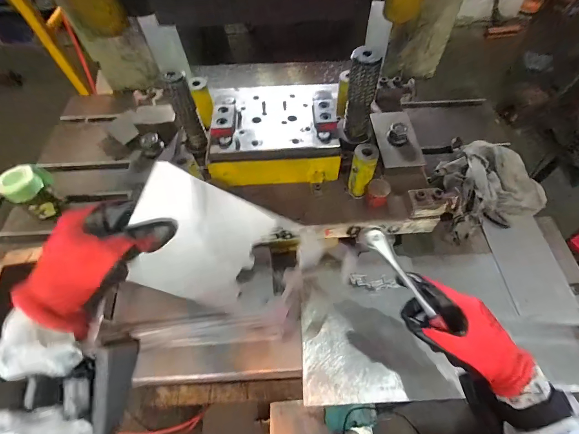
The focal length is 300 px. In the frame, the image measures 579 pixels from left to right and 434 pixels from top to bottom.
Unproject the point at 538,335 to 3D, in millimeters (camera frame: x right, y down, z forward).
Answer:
(467, 222, 539)

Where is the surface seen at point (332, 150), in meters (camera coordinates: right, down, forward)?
(0.075, -0.116, 0.519)

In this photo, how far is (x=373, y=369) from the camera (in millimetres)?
526

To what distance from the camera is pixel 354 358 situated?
53.5cm

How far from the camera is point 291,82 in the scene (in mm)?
1372

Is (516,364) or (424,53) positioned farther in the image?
(424,53)

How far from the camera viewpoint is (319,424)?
3.836ft

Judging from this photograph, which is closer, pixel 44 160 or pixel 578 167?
pixel 44 160

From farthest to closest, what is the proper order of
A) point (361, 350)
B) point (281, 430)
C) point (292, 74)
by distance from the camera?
point (292, 74), point (281, 430), point (361, 350)

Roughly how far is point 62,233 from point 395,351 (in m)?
0.525

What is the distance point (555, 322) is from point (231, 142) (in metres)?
0.689

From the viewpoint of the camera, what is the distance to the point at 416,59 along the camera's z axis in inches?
35.63

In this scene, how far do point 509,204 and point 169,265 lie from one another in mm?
706

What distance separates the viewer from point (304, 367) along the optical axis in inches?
20.80

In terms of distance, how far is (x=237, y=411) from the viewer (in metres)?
1.301

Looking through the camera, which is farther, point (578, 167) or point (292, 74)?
point (578, 167)

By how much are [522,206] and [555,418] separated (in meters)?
0.498

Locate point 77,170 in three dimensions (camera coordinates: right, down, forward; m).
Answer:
(-0.510, -0.112, 0.748)

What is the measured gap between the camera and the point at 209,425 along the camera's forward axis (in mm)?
1283

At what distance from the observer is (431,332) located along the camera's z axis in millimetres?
333

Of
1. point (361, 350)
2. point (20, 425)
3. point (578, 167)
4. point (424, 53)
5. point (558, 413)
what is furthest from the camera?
point (578, 167)

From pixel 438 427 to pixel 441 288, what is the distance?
36.74 inches

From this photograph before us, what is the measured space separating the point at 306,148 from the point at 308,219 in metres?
0.128
